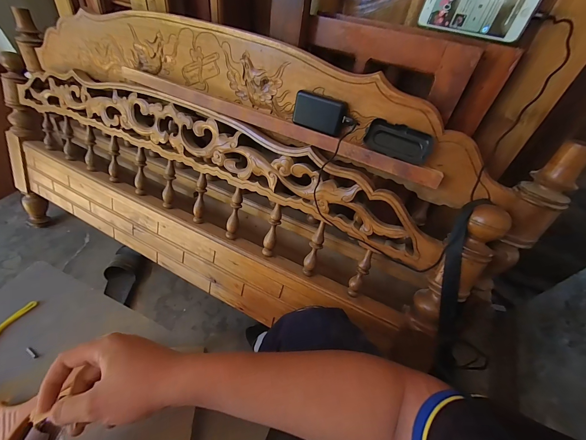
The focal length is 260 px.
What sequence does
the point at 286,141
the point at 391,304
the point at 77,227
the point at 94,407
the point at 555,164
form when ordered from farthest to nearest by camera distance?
1. the point at 77,227
2. the point at 391,304
3. the point at 286,141
4. the point at 555,164
5. the point at 94,407

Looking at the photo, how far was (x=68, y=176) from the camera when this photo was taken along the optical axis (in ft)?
2.749

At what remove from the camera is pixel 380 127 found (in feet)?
1.482

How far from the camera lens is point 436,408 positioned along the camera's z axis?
0.229 m

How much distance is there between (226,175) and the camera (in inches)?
23.43

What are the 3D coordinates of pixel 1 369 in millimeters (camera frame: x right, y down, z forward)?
(-379, 195, 333)

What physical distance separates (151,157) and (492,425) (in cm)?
89.3

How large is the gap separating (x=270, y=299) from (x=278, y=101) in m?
0.451

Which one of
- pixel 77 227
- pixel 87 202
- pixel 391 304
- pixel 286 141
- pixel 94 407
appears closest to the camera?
pixel 94 407

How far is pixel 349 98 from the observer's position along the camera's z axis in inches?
18.20

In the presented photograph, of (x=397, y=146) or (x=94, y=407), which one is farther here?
(x=397, y=146)

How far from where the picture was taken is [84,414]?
0.701 ft

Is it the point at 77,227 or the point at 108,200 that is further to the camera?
the point at 77,227

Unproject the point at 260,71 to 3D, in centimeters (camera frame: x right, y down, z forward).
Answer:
(-6.5, -29.7, 51.1)

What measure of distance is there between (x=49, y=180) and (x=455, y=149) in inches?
46.83

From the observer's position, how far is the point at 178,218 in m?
0.683

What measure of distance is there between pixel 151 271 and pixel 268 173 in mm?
672

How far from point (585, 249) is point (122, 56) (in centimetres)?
156.3

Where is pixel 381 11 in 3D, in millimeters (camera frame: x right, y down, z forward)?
(166, -389, 477)

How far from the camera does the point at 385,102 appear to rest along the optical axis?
0.444 m

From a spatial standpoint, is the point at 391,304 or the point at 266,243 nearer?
the point at 266,243

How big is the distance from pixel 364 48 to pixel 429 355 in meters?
0.593

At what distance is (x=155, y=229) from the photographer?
728 millimetres
